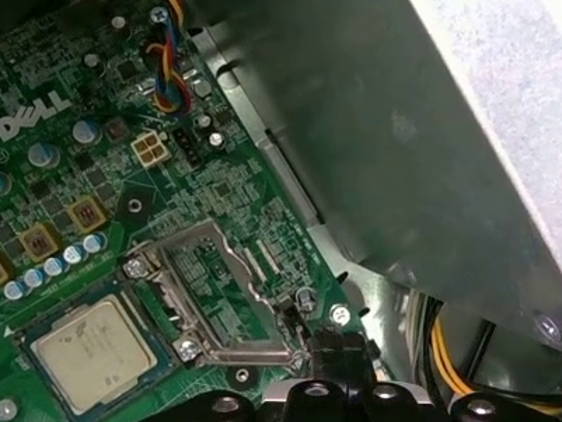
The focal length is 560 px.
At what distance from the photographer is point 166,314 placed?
0.683ft

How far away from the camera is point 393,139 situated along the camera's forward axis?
0.11 meters

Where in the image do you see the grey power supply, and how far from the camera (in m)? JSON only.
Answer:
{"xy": [499, 42], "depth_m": 0.076}

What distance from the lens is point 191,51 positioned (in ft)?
0.69

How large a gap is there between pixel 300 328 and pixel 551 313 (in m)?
0.14

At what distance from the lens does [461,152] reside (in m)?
0.09

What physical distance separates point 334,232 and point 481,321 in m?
0.08

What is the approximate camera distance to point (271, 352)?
0.22 m

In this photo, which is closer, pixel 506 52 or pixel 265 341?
pixel 506 52

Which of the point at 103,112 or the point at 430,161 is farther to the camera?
the point at 103,112

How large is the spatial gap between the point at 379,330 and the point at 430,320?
3.0cm

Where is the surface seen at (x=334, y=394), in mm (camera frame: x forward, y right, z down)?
(114, 11, 37)

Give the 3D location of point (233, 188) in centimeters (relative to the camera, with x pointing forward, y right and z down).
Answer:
(21.3, -1.8, -0.9)

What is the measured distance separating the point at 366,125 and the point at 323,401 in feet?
0.19

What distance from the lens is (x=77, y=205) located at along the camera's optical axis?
19.7cm

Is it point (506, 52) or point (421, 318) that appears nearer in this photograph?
point (506, 52)

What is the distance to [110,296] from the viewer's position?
0.664ft

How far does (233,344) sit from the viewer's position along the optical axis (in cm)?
21.4
